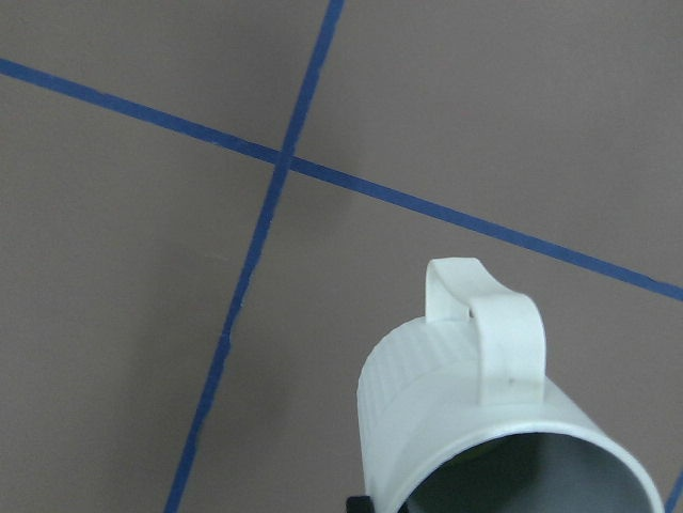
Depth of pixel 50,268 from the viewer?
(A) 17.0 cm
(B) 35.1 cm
B
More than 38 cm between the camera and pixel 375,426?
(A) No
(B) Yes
A
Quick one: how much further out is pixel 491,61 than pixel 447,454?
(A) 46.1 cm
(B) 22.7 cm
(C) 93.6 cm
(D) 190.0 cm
B
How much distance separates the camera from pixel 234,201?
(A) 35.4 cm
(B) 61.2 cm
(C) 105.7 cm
A
